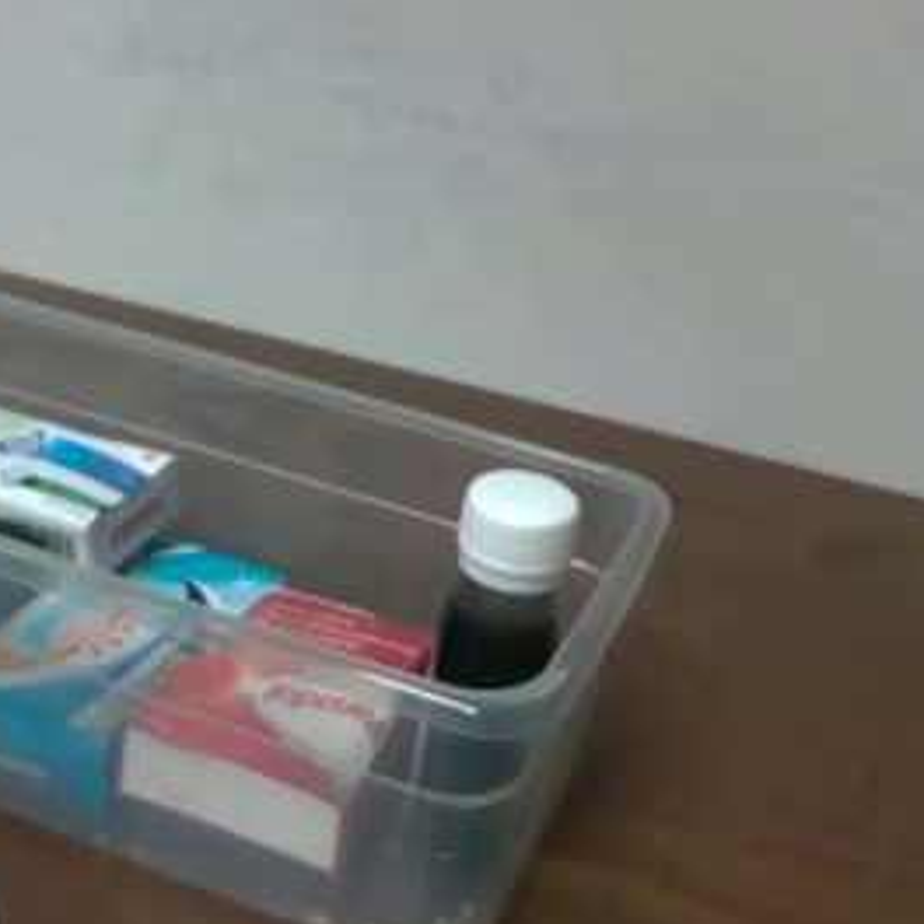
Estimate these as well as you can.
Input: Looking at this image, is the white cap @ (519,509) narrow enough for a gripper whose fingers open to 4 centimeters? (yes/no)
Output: Yes
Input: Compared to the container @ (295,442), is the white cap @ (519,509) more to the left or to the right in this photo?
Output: right
